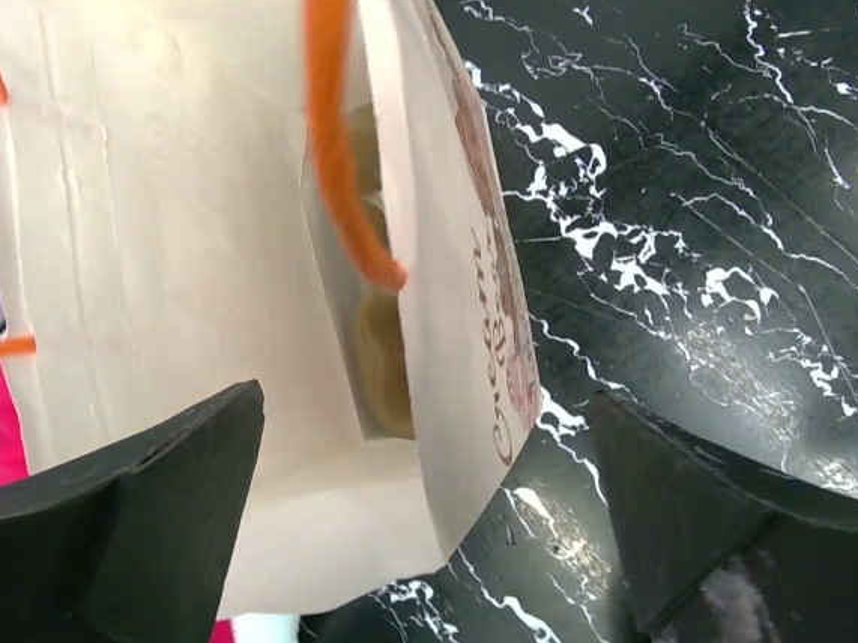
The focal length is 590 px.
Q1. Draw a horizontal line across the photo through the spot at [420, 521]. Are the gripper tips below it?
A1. No.

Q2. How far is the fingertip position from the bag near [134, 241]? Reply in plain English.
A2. From the end effector fingertips to the bag near [134, 241] it is 0.139m.

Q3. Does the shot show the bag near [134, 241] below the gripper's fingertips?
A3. No.

